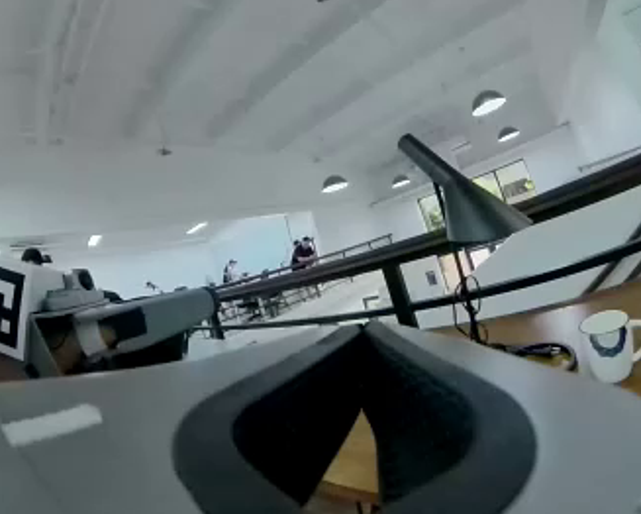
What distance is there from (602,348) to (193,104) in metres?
4.943

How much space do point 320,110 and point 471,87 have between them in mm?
3171

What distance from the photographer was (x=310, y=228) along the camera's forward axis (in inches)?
293.57

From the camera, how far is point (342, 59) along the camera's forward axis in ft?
12.021

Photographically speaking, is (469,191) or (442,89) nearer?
(469,191)

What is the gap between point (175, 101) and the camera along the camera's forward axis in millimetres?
3754

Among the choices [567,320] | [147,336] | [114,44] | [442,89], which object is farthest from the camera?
[442,89]

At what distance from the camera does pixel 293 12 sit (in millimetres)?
2663

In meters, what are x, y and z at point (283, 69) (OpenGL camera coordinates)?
(-0.593, 2.569, -3.606)

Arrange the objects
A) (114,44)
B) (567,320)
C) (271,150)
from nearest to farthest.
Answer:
(567,320) → (114,44) → (271,150)

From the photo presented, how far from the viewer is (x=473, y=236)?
49.1 centimetres

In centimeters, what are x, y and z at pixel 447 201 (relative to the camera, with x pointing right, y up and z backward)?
(25.0, 10.3, -54.0)

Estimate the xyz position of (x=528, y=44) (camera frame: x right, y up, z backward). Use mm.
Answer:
(3769, 3715, -3636)

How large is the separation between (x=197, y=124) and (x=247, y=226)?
3.703 meters

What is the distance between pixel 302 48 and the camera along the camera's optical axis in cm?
329.4

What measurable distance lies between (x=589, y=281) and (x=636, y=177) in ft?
5.637

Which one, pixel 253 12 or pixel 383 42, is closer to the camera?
pixel 253 12

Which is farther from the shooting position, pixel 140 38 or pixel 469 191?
pixel 140 38

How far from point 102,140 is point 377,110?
491.8 cm

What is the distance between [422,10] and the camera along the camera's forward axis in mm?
2883

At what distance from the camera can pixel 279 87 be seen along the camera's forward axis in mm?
4045

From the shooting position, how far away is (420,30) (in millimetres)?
3273

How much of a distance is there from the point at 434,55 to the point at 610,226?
3843 mm
